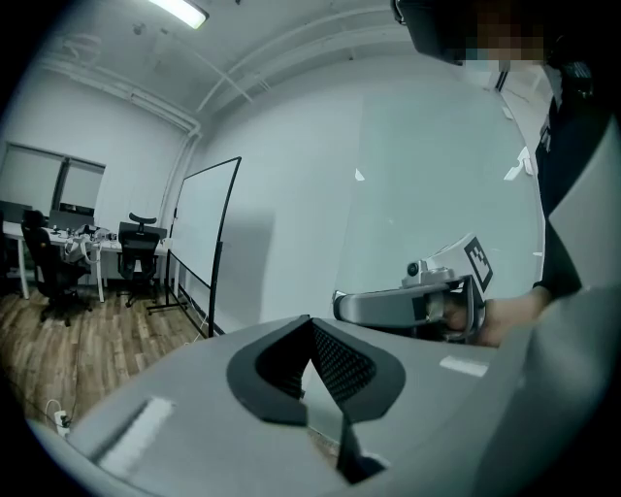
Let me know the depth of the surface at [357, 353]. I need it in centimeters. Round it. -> 7 cm
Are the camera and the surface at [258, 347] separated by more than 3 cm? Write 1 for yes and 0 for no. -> 1
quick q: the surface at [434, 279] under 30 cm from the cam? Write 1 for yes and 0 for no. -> 1
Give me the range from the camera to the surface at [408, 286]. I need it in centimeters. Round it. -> 18 cm
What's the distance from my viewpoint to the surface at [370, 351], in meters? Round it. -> 0.07 m
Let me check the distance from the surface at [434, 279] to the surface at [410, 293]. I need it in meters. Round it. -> 0.06 m
